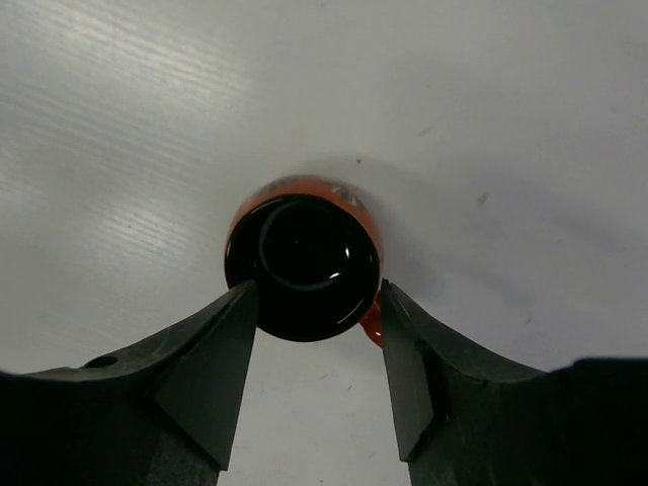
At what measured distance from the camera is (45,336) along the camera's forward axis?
0.827 feet

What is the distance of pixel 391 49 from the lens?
0.701 ft

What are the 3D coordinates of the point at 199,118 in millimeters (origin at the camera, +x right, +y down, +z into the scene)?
(-73, -68, 220)

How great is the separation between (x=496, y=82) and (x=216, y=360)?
208 mm

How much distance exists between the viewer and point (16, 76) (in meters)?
0.21

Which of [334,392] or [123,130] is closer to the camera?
[123,130]

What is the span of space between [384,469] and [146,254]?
0.22m

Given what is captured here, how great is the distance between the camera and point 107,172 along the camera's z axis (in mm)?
226

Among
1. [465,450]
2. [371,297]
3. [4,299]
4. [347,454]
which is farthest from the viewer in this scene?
[347,454]

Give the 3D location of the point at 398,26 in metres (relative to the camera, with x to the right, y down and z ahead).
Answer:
(0.035, -0.114, 0.211)

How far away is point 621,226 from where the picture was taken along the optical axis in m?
0.24

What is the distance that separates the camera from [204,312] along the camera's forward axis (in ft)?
0.36

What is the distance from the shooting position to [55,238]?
23.6 cm

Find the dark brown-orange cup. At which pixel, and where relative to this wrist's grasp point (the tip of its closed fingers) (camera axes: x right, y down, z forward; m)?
(305,267), offset (-0.009, -0.004, 0.061)

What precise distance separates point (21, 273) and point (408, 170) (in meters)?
0.24

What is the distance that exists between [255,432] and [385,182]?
192mm

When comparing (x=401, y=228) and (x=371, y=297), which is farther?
(x=401, y=228)

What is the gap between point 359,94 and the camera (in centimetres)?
21.9
